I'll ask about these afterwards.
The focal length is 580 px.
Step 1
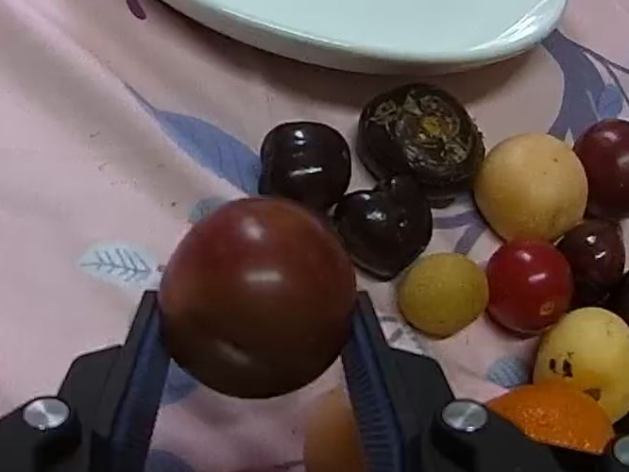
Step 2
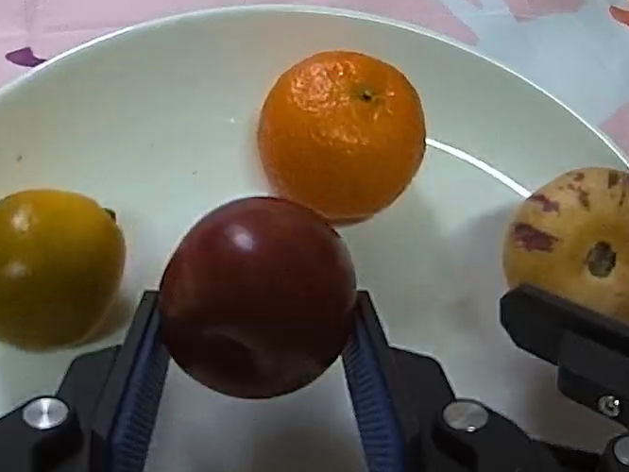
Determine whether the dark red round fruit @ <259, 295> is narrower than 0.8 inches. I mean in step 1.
no
